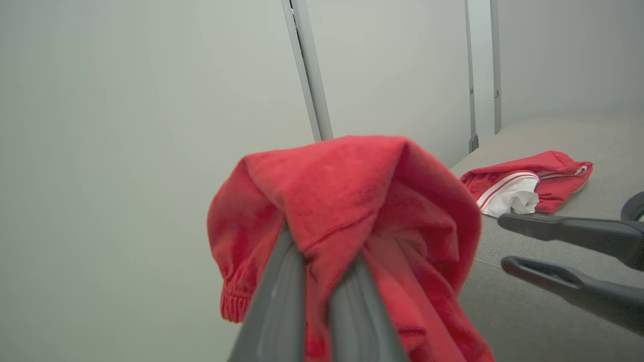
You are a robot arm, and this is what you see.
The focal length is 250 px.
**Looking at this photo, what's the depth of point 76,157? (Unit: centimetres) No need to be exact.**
Looks like 41 cm.

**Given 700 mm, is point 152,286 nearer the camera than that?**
yes

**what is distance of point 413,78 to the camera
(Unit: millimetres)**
Approximately 1023 mm.

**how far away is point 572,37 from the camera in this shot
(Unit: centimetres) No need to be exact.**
Point 572,37 sits about 97 cm away.

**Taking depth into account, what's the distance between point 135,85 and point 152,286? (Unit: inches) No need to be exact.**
They're about 16 in apart.

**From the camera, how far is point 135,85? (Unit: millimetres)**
451 mm or so.

